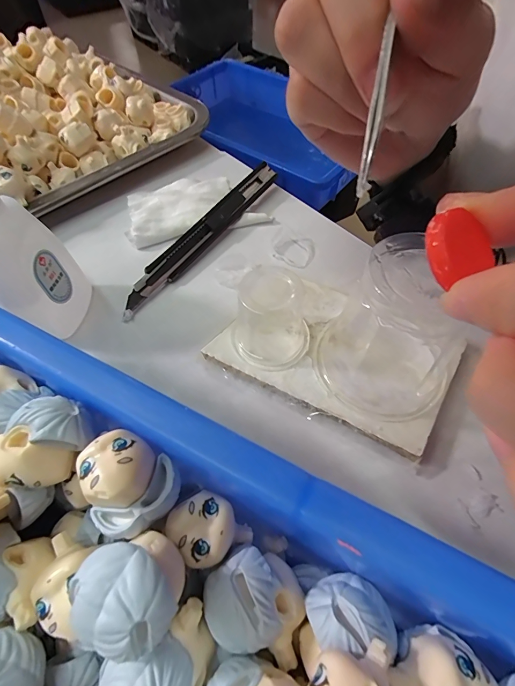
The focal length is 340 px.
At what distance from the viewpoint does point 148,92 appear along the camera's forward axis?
0.304 metres

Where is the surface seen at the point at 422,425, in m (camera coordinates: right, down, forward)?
(0.071, 0.035, 0.147)

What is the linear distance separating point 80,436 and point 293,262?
0.158 m

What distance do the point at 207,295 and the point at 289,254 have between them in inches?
2.36

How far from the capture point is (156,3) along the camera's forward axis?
2065mm

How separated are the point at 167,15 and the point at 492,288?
284.1cm

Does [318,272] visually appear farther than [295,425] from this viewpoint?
Yes

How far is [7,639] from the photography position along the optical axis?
0.085 m

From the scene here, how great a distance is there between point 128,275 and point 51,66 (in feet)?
0.683

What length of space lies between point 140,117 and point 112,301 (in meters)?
0.169

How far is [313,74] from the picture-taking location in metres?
0.112

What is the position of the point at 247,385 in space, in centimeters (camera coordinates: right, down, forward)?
(-0.5, 2.1, 16.9)

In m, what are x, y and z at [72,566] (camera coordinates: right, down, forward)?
(-0.048, 0.058, 0.089)

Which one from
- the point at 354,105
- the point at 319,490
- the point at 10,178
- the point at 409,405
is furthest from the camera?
the point at 10,178

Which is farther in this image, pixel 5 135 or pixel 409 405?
pixel 5 135

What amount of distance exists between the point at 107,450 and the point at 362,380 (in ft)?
0.369

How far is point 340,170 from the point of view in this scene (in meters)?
0.460

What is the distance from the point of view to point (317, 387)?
15.8cm

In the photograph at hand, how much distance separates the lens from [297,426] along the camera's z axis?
6.24 inches

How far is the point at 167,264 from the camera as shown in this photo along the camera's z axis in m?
0.204

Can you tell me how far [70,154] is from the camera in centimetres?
24.9

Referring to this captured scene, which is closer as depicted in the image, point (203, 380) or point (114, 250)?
point (203, 380)

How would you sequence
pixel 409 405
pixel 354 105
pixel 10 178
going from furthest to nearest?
pixel 10 178, pixel 409 405, pixel 354 105
